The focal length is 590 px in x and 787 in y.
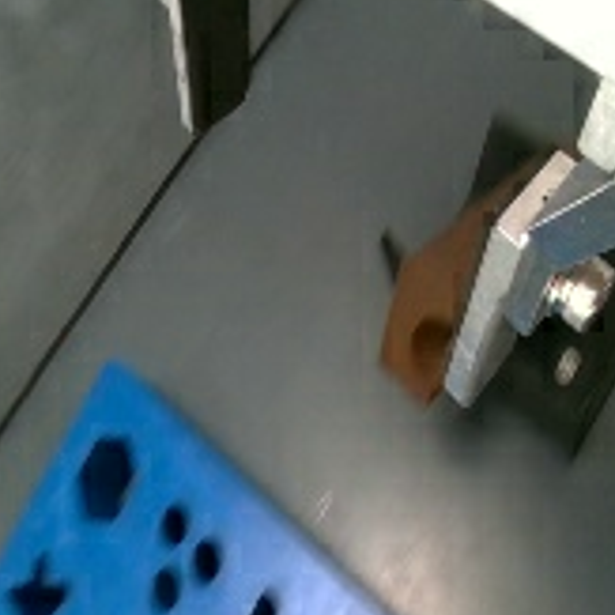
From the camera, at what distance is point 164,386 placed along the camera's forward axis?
0.422 m

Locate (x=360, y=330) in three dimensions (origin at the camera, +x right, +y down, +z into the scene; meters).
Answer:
(0.034, 0.011, 0.391)

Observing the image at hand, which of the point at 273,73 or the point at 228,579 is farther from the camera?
the point at 273,73

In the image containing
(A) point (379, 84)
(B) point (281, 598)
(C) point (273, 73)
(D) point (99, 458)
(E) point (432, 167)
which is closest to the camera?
(B) point (281, 598)

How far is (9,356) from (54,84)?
159 millimetres

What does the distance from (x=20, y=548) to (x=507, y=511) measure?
29.2cm

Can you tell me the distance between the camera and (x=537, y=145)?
354 mm

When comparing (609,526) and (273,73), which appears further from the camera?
(273,73)

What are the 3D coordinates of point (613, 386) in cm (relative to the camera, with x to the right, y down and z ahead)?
(17.0, 3.3, 33.1)

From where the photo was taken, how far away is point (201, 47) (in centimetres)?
15.4

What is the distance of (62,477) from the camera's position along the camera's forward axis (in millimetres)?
363

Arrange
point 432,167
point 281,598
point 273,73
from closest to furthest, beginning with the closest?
point 281,598, point 432,167, point 273,73

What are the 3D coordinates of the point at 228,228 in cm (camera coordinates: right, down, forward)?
(-6.0, -4.5, 45.0)

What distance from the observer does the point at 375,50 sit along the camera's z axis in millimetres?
461

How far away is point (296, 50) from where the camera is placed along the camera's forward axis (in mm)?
485

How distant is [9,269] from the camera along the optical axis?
0.440 m

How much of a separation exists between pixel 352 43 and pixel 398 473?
258mm

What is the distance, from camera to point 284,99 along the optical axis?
0.473 m

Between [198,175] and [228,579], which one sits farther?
[198,175]

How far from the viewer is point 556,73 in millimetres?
408

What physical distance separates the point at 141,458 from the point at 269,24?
28.7 cm

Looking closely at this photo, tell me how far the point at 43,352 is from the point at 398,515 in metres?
0.289

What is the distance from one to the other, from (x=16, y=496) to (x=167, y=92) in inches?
10.19
